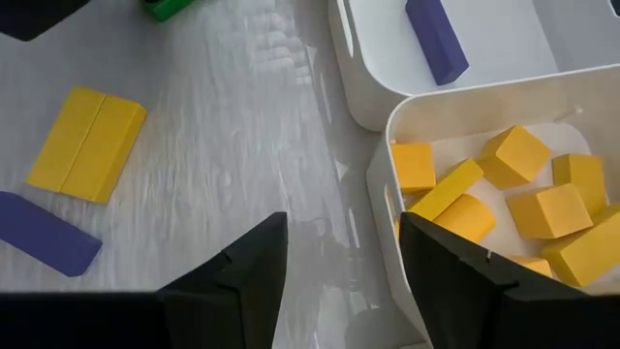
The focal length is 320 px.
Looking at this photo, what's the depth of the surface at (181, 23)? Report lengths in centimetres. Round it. Approximately 26 centimeters.
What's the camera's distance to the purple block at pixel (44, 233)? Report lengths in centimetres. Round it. Approximately 21 centimeters.
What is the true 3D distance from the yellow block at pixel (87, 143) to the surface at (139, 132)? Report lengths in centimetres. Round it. Approximately 3 centimeters.
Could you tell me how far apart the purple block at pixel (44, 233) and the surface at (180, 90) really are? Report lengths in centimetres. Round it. Approximately 14 centimeters.
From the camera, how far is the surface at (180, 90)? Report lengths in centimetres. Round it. Approximately 24 centimeters.
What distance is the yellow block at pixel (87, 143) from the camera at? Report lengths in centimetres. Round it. Approximately 22 centimeters.
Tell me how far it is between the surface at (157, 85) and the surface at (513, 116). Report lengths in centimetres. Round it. Approximately 27 centimeters.
